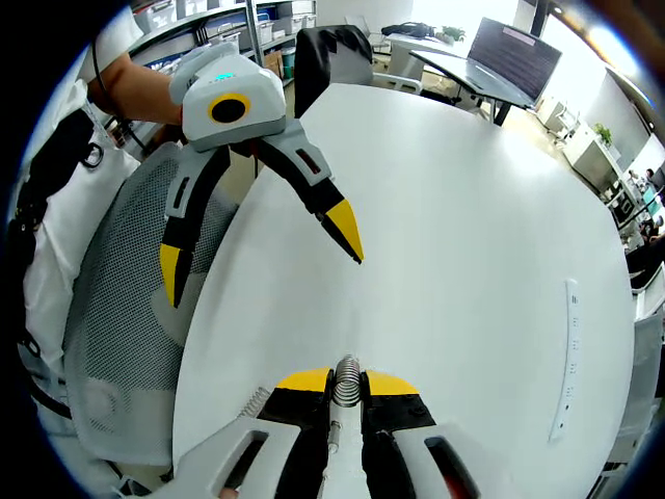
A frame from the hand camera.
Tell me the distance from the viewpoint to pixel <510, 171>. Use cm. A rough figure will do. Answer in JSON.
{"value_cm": 34}
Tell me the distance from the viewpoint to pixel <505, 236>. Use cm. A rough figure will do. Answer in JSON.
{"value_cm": 28}
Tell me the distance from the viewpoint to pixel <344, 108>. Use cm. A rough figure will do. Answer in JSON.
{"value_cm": 39}
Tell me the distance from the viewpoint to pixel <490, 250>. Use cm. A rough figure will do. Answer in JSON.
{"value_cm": 27}
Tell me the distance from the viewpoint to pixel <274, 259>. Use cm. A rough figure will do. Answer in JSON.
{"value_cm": 26}
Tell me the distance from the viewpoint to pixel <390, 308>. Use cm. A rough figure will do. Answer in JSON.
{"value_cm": 24}
